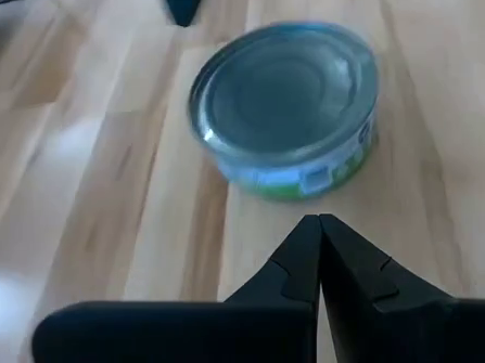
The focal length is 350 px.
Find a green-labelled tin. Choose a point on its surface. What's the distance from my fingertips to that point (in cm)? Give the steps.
Where the fingertips would meet: pixel (322, 233), depth: about 11.0 cm
Green-labelled tin: pixel (285, 87), depth: about 15.5 cm
Forward = object depth - fingertip depth = 15.5 - 11.0 = 4.5 cm
Right of the fingertips: about -1.2 cm
Down from the fingertips: about -5.6 cm
Distance = sqrt(forward^2 + right^2 + down^2) = sqrt(4.5^2 + (-1.2)^2 + (-5.6)^2) = 7.3 cm
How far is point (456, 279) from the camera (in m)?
0.131
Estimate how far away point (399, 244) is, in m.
0.141
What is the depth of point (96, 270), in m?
0.164
